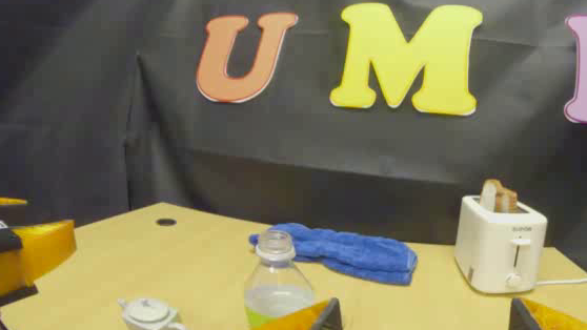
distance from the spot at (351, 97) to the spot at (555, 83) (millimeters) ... 505
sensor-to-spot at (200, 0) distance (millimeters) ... 1135
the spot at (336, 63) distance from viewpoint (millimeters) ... 860
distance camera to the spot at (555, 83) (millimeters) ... 572
